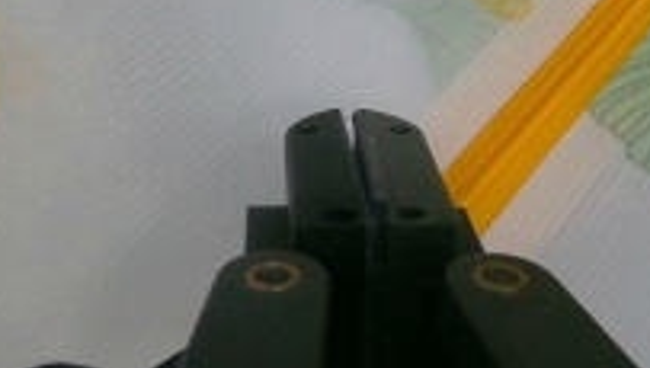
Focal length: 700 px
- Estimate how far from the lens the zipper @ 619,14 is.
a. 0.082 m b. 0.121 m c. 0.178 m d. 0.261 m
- b
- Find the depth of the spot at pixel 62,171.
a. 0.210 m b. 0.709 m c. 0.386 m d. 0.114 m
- d
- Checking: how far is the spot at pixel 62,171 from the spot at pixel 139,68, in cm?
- 2.1 cm
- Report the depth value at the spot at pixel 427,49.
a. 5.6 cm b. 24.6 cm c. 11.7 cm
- c
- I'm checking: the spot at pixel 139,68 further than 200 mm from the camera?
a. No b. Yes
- a
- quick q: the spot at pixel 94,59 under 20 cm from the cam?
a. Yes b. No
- a
